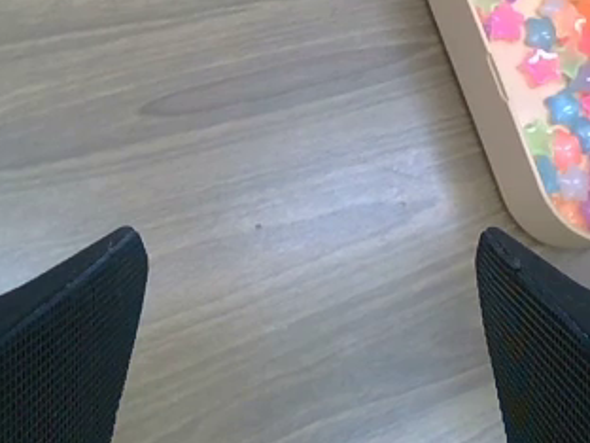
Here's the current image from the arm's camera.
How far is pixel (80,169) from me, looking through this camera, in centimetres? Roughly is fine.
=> Approximately 34 cm
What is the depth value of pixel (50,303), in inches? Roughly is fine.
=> Approximately 4 in
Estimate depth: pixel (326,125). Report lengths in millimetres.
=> Approximately 368 mm
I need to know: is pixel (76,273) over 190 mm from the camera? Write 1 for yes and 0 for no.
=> 0
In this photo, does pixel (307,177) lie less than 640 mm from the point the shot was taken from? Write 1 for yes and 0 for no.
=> 1
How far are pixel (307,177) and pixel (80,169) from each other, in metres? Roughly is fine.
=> Approximately 0.11 m
